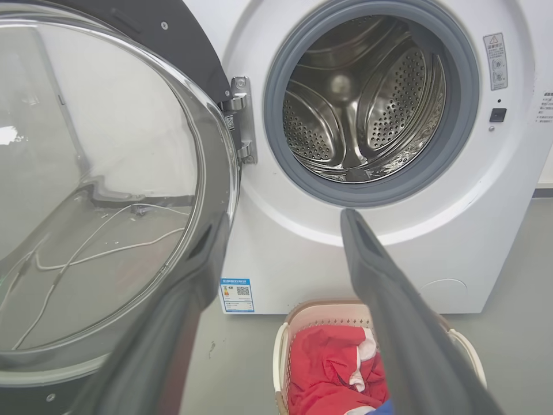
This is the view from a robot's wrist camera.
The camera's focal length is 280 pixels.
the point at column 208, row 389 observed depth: 0.571m.
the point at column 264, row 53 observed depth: 0.416m.
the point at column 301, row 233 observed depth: 0.548m.
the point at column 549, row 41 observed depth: 0.340m.
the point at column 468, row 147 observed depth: 0.449m.
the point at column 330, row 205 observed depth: 0.528m.
